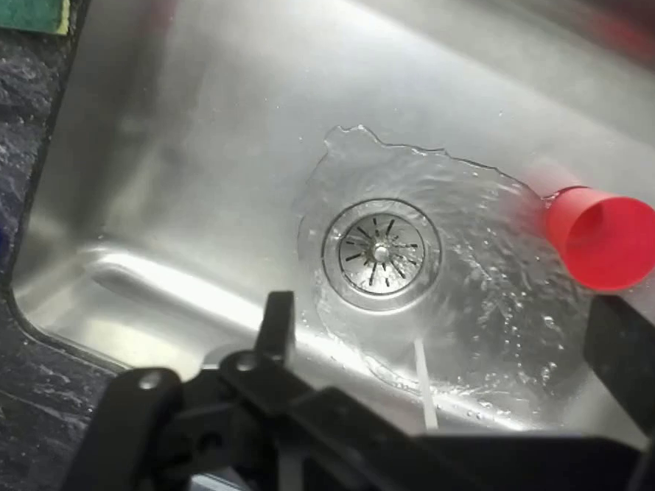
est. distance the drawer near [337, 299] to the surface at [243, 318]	Drawer not found
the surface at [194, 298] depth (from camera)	0.510m
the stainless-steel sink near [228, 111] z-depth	0.478m
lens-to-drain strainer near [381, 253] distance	0.512m
